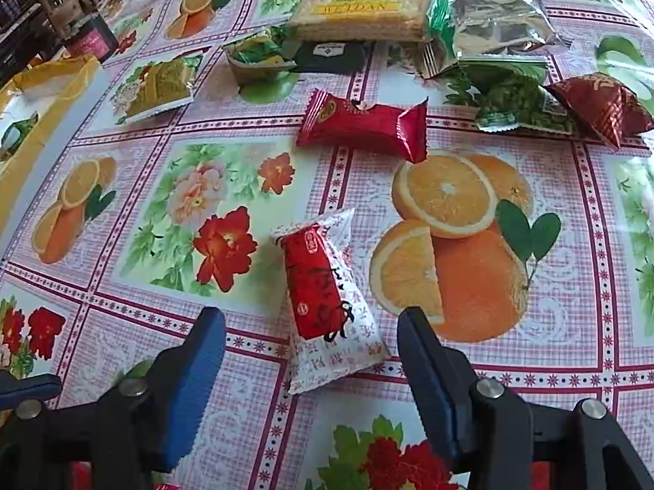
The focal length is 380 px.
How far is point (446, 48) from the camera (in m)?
0.190
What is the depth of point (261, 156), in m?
0.196
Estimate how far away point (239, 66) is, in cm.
21.5
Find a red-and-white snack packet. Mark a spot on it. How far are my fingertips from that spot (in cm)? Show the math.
Where the fingertips would meet: at (312, 326), depth ≈ 12.9 cm
Red-and-white snack packet: at (335, 336), depth ≈ 12.2 cm
Forward = object depth − fingertip depth = 12.2 − 12.9 = -0.7 cm
Right of the fingertips ≈ 0.8 cm
Down from the fingertips ≈ 0.2 cm
Total distance = √(forward² + right² + down²) = √((-0.7)² + 0.8² + 0.2²) = 1.1 cm
